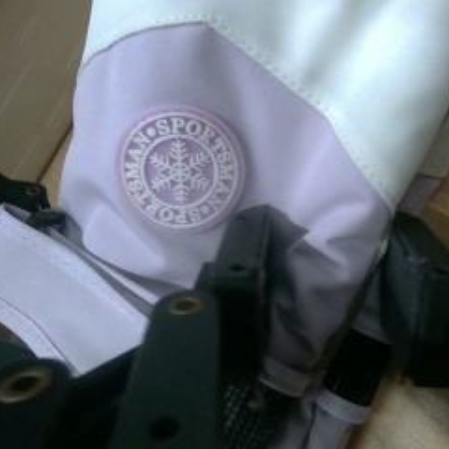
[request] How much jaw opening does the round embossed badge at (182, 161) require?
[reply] 2.9 centimetres.
